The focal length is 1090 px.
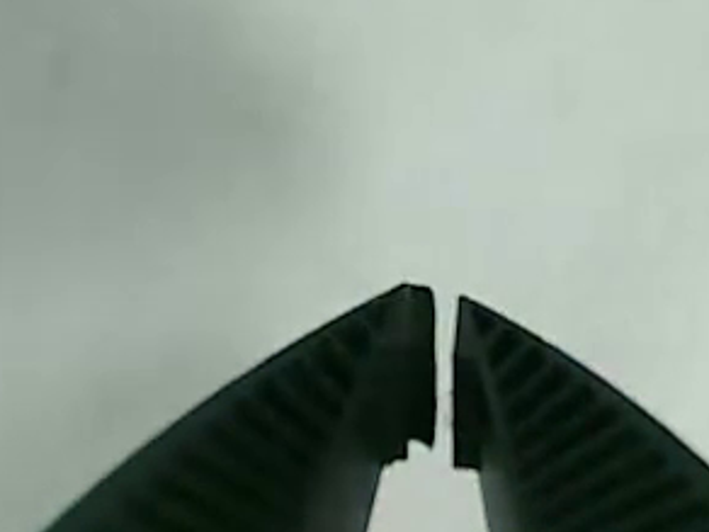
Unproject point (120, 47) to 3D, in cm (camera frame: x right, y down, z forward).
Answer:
(-3.1, -3.0, 15.1)

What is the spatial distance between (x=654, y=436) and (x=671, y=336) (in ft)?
0.205

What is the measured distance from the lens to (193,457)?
10.4cm

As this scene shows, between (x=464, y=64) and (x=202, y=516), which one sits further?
(x=464, y=64)

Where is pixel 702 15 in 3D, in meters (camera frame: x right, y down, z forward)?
(0.051, -0.037, 0.154)

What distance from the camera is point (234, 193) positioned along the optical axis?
15.5 centimetres

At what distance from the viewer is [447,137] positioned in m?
0.155

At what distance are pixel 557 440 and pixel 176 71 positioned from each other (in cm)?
7.8

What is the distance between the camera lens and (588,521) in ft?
0.306

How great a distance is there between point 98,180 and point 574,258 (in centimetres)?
6.8

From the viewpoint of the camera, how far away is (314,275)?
0.158 m

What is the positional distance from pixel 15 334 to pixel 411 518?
0.200 ft

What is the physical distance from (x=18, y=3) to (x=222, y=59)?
2.7cm

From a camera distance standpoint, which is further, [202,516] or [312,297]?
[312,297]

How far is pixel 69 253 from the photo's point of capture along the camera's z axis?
6.11 inches

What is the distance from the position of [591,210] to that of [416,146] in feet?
0.090

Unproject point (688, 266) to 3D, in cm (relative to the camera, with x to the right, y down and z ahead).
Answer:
(5.0, 0.0, 16.0)

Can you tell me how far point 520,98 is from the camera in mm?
155

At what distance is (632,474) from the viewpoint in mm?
98

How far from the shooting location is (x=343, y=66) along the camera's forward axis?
6.02 inches

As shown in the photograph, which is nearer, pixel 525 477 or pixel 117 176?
pixel 525 477
